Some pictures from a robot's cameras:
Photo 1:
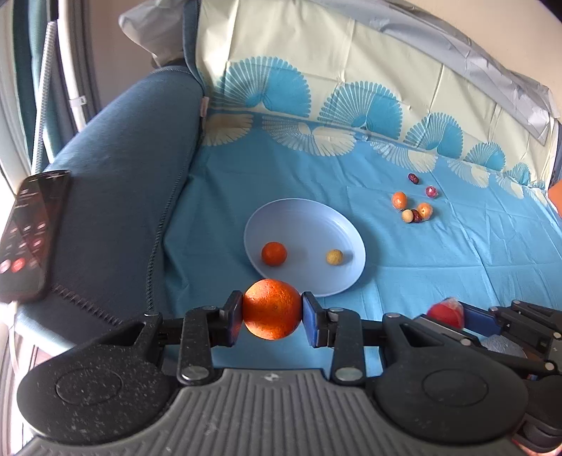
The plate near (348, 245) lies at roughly 431mm from the camera.
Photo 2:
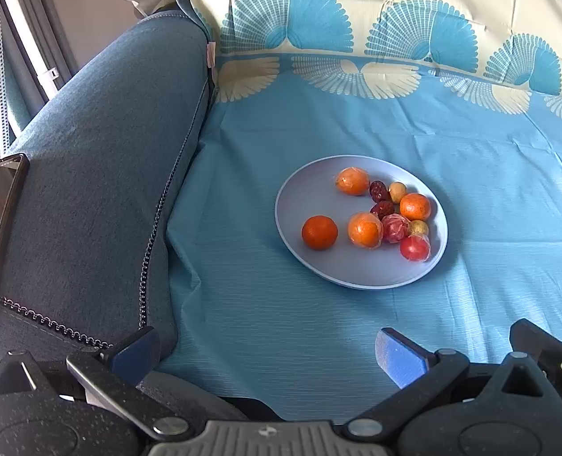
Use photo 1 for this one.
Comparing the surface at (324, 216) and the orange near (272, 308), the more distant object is the surface at (324, 216).
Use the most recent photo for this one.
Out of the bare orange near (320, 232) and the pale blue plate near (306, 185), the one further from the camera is the pale blue plate.
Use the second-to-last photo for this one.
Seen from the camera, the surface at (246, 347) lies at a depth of 307mm.
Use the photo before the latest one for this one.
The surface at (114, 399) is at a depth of 44mm.
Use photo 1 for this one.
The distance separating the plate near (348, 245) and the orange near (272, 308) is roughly 328mm.
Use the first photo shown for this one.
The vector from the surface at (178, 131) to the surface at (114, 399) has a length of 497mm.
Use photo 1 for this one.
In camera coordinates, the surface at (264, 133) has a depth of 658mm.
